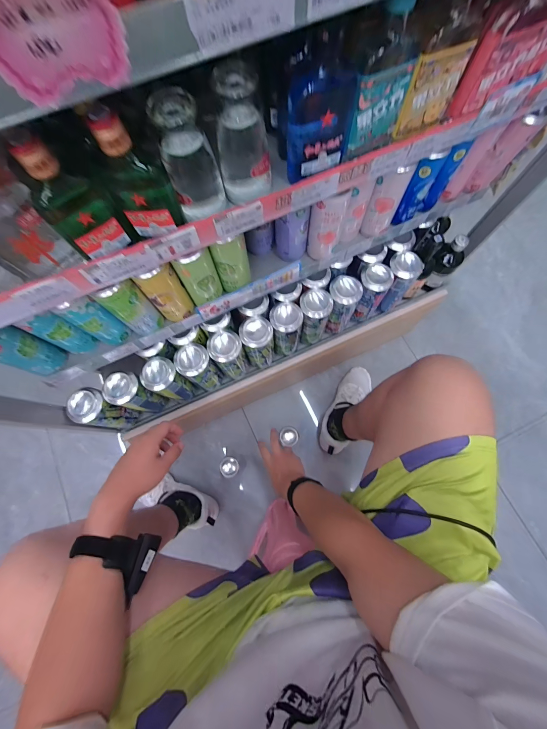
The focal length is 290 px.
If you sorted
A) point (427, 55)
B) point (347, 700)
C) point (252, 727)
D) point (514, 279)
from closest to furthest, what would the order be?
point (347, 700)
point (252, 727)
point (427, 55)
point (514, 279)

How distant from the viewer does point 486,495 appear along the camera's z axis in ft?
1.289

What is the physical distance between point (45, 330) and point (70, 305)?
7.7cm

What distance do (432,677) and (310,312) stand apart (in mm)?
514

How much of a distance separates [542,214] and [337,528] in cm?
161.5

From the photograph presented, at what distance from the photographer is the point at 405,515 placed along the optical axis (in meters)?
0.411

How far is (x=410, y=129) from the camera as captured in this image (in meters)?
0.367

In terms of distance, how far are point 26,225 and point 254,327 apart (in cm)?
34.2

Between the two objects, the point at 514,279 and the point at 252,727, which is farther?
the point at 514,279

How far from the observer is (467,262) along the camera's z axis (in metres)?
1.205

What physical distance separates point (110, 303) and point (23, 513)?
1.160 m

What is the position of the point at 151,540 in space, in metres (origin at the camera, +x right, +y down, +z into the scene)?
(-0.183, 0.263, 0.430)

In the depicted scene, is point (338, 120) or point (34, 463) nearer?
point (338, 120)

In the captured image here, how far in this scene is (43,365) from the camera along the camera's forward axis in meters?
0.477

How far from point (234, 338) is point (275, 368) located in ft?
0.685

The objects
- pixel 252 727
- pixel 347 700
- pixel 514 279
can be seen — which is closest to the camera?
pixel 347 700

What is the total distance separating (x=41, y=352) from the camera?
46.4cm

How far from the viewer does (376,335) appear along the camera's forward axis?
3.409ft

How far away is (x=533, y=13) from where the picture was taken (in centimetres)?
30.3

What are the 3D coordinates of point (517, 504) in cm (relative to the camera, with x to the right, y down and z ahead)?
(79.5, 45.4, 92.8)

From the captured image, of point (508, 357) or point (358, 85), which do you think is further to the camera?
point (508, 357)

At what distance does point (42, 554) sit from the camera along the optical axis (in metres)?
0.429

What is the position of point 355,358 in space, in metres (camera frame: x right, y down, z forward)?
(0.297, -0.023, 1.040)
